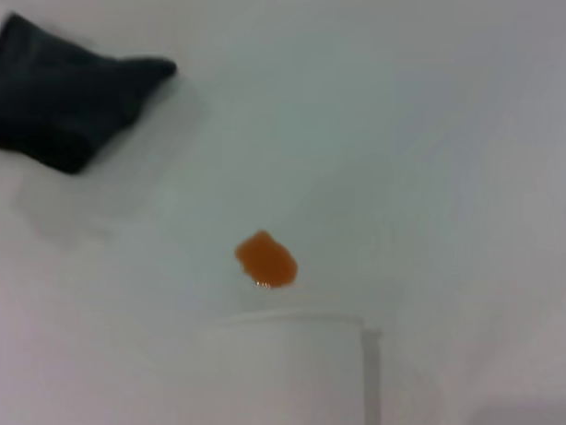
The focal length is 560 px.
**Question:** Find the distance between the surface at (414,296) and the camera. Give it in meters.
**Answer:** roughly 0.283 meters

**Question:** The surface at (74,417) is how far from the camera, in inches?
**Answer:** roughly 10.5 inches

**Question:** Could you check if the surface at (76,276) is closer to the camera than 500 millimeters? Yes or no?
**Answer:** yes

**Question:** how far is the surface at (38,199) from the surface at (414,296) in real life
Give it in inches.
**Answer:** roughly 8.5 inches

